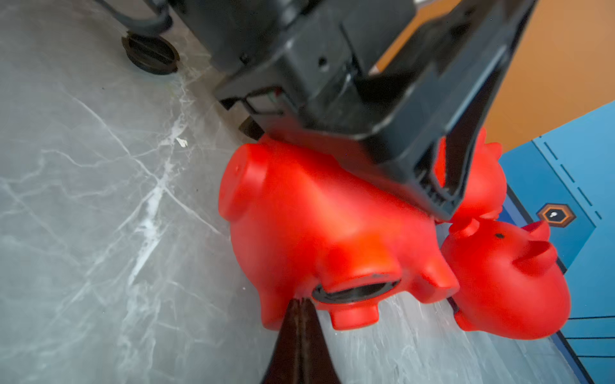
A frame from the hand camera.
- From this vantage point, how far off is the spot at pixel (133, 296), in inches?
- I'd estimate 4.0 inches.
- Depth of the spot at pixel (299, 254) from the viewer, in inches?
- Close to 3.3 inches.
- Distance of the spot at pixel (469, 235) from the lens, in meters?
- That's 0.237 meters.
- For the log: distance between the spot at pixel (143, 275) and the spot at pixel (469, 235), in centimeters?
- Roughly 29.4 centimeters in a straight line.
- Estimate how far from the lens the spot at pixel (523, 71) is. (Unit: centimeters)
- I'd say 38.3 centimeters.
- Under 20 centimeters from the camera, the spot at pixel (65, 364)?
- Yes.
